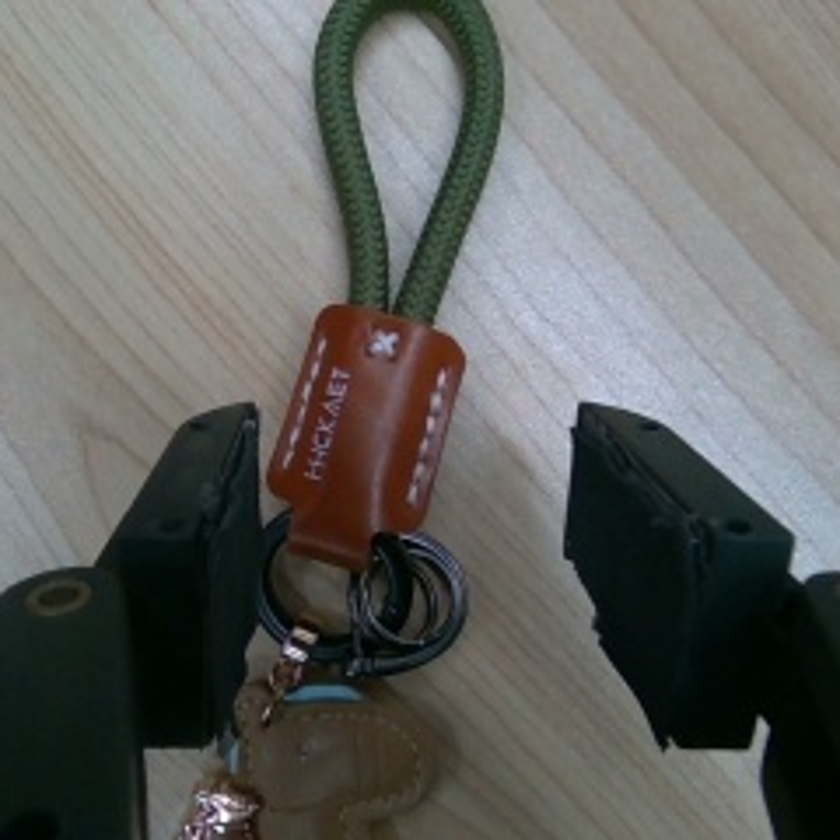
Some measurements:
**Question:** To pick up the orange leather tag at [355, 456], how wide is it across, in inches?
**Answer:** Approximately 0.9 in

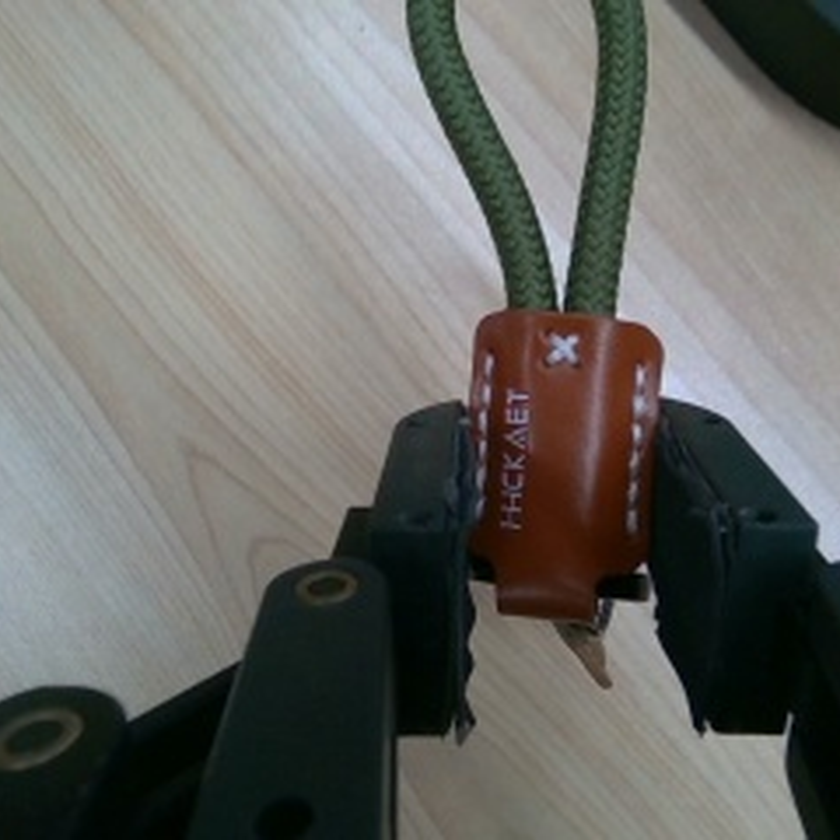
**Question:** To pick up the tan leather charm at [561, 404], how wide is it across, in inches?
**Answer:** Approximately 0.8 in

